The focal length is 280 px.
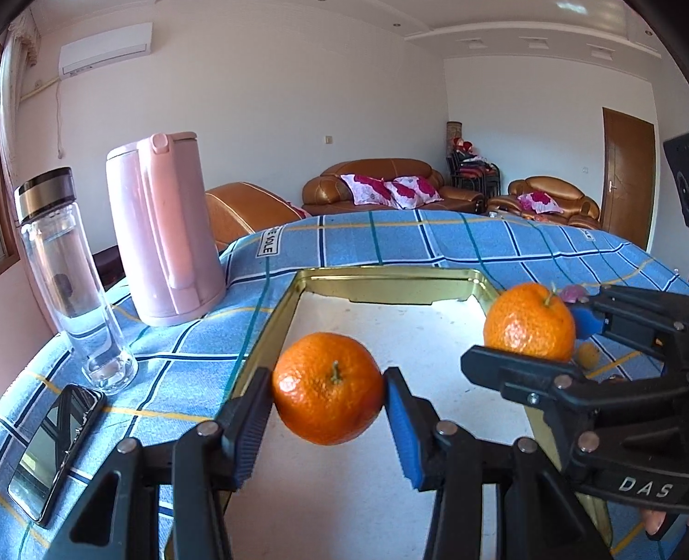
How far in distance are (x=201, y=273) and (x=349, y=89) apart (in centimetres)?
317.0

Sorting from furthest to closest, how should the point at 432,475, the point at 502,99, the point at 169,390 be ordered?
the point at 502,99 > the point at 169,390 > the point at 432,475

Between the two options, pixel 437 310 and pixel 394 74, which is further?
pixel 394 74

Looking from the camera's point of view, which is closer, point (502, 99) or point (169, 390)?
point (169, 390)

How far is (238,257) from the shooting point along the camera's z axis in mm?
412

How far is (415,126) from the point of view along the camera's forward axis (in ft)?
11.32

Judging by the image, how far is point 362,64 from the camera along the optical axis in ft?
8.60

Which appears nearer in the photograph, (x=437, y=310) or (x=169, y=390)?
(x=169, y=390)

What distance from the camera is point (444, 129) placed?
3.88 m

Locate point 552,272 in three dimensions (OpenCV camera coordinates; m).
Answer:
(0.332, -0.019, 0.360)

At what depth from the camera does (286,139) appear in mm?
2409

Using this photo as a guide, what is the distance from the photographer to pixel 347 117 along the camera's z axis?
2756 millimetres

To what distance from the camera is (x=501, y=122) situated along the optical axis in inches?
128.49

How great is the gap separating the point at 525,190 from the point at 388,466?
4000mm

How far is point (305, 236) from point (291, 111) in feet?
8.28

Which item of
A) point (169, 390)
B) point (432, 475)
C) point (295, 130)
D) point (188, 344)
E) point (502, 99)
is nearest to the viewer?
point (432, 475)

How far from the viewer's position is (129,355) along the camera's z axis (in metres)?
0.22

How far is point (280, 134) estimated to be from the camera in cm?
234.9

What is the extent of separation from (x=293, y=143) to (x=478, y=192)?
8.105 feet

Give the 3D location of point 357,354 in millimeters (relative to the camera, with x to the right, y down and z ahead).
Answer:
(5, 29, 107)

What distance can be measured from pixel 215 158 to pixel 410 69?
299.6 centimetres

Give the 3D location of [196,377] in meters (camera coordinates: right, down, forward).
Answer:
(-0.130, 0.085, 0.213)

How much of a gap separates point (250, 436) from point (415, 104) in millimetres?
4248
